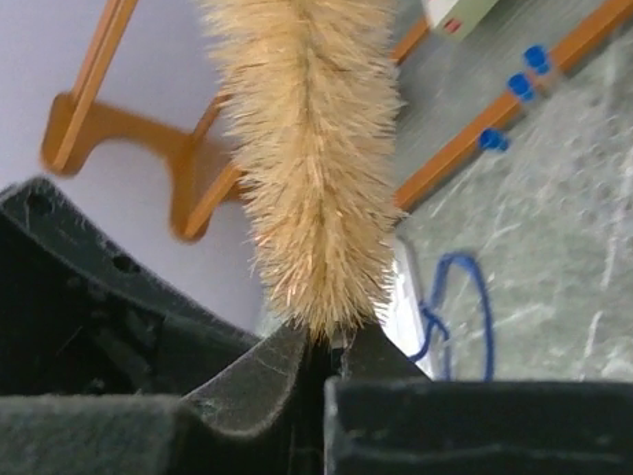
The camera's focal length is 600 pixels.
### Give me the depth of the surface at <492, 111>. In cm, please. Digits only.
47

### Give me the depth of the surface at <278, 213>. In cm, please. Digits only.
11

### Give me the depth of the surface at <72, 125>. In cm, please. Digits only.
57

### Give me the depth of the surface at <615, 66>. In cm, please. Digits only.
40

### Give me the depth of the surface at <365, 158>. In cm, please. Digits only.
11

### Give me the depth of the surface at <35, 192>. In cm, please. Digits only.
20

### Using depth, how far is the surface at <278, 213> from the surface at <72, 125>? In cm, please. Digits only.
52

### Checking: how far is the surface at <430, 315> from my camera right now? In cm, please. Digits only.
51

